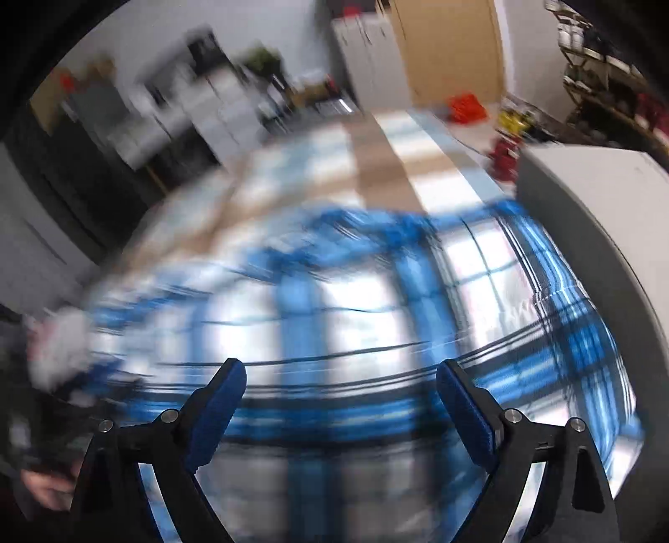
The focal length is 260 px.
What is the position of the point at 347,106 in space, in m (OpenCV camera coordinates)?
(0.023, -0.760, 0.884)

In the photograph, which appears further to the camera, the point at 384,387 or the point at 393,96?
the point at 393,96

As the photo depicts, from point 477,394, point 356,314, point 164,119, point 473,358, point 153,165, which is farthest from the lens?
point 153,165

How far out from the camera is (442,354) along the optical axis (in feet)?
0.473

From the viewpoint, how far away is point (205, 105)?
0.945m

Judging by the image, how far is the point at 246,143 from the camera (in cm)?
118.7

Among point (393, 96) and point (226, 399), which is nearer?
point (226, 399)

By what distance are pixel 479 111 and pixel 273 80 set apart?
119.9cm

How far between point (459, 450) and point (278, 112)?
1.204 m

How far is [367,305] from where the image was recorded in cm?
17.8

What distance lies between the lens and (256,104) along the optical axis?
1036mm

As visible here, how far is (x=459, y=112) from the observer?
111.4 cm

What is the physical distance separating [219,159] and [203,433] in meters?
1.573

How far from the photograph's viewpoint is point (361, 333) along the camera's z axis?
0.168m

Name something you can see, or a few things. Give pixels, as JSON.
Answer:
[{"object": "pale grey block", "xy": [593, 217]}]

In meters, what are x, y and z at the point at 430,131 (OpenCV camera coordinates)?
(0.134, -0.239, 0.323)

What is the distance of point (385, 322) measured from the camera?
0.550 ft

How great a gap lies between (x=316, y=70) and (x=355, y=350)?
67.71 inches
